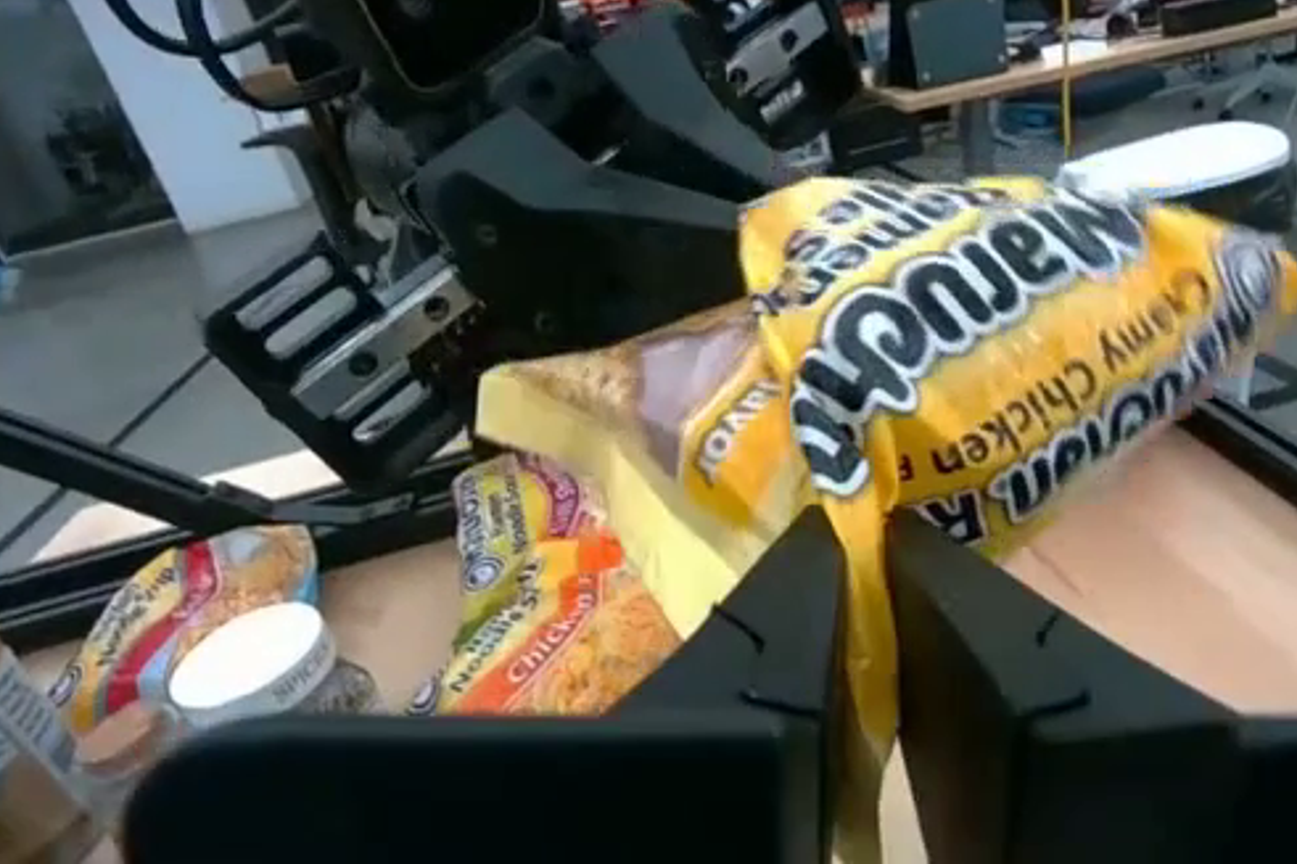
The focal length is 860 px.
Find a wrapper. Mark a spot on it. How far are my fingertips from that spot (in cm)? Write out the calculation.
Where the fingertips would meet: pixel (855, 538), depth: about 10.9 cm
Wrapper: pixel (989, 323), depth: about 11.2 cm
Forward = object depth - fingertip depth = 11.2 - 10.9 = 0.3 cm
Right of the fingertips: about 1.8 cm
Down from the fingertips: about -2.7 cm
Total distance = sqrt(forward^2 + right^2 + down^2) = sqrt(0.3^2 + 1.8^2 + (-2.7)^2) = 3.3 cm
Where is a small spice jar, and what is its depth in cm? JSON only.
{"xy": [268, 667], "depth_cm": 26.1}
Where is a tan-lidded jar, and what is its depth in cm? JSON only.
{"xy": [9, 815], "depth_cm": 31.8}
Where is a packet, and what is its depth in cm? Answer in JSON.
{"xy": [244, 572], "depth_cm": 44.0}
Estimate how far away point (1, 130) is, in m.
4.527
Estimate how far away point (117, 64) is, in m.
4.544
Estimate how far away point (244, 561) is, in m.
0.449
